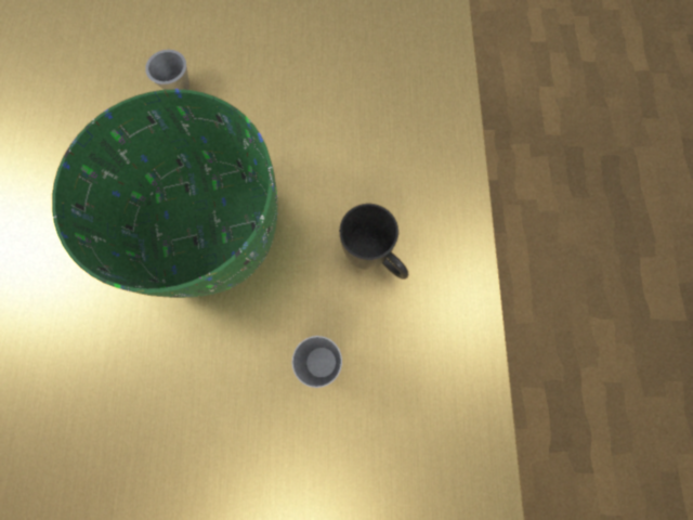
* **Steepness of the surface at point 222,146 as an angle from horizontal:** 78°
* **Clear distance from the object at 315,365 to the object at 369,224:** 10.0cm
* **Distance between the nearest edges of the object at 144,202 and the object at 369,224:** 7.7cm
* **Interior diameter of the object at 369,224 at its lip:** 6.6cm
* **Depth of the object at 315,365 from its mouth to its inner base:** 6.8cm
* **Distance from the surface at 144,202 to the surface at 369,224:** 31.8cm
